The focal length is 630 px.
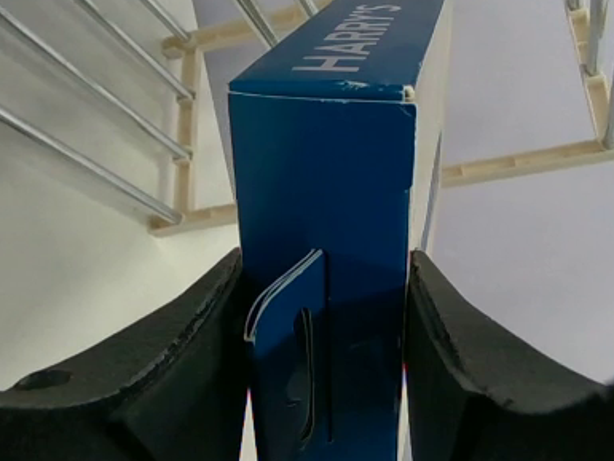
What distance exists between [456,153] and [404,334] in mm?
542

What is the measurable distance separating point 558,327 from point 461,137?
22.4cm

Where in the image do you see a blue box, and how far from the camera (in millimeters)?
(334, 260), 122 millimeters

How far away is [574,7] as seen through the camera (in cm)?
43.4

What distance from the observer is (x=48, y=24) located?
42.8cm

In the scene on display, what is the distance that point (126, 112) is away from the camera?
48.5 centimetres

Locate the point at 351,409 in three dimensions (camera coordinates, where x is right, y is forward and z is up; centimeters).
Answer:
(1.0, 13.9, -3.9)

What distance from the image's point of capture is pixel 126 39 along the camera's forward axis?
48.8 cm

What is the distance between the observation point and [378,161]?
0.110m

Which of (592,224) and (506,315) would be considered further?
(506,315)

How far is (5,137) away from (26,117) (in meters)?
0.025

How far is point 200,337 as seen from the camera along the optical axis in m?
0.095

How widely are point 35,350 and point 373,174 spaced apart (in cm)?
33.1

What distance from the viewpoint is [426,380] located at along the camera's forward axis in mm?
93

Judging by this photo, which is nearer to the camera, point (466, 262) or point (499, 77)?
point (499, 77)

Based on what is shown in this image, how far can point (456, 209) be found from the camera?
65.6 centimetres

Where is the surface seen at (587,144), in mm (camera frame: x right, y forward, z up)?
(189, 405, 58)

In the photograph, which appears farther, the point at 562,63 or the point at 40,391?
the point at 562,63
